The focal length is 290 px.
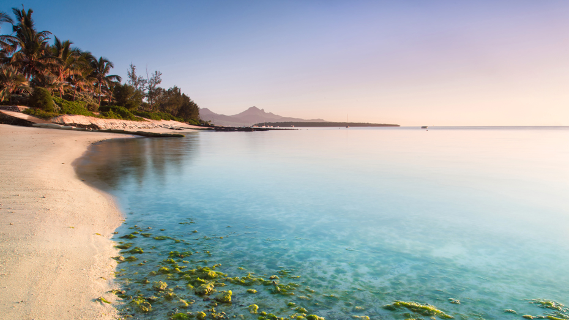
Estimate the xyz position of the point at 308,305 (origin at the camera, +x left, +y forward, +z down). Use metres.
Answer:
(-0.28, 3.41, 1.72)

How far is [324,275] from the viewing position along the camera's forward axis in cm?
418

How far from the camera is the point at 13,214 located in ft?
16.9

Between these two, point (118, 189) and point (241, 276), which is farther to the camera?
point (118, 189)

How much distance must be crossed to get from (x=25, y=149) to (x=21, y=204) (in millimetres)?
10895

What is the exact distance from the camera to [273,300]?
347cm

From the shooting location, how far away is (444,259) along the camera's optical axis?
480cm

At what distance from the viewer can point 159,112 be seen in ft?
243

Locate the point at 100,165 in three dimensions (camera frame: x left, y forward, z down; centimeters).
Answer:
(827, 1294, 25)

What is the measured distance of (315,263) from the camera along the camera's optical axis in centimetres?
455

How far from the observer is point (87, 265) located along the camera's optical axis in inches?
154

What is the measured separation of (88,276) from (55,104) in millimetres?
38494

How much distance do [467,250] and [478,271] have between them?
0.88 m

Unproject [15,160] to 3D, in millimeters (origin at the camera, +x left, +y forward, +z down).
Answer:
(9762, 10438, 22)

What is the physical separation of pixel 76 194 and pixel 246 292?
6125 mm

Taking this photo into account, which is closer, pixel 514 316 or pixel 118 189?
pixel 514 316

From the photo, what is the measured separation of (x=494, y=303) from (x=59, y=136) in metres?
28.4

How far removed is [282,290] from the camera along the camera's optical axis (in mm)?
3701

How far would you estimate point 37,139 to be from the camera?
1888 centimetres

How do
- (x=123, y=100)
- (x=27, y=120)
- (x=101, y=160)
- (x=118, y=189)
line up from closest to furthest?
1. (x=118, y=189)
2. (x=101, y=160)
3. (x=27, y=120)
4. (x=123, y=100)

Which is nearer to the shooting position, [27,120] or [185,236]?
[185,236]

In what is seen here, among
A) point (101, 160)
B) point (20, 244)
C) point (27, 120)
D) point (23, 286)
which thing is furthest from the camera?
point (27, 120)

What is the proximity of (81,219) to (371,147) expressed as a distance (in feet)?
90.1
